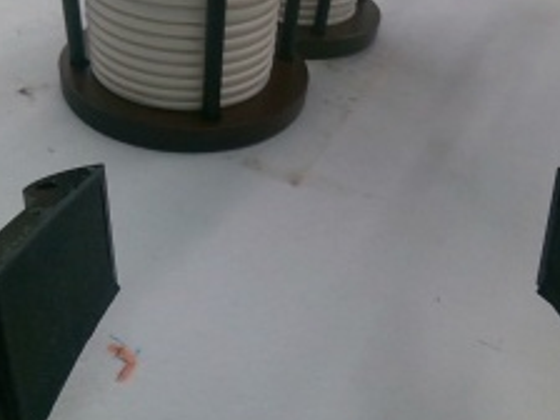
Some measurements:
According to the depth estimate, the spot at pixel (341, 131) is 23.5 cm from the camera.
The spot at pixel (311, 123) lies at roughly 23.6 cm from the camera.
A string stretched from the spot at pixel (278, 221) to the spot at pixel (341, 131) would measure 6.7 cm.
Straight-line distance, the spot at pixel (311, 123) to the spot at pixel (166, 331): 12.2 cm.
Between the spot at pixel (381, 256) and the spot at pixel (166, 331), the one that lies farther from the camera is the spot at pixel (381, 256).
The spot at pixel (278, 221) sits 18.6 cm from the camera.
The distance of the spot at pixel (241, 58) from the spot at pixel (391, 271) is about 9.5 cm.
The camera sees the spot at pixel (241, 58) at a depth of 20.2 cm.
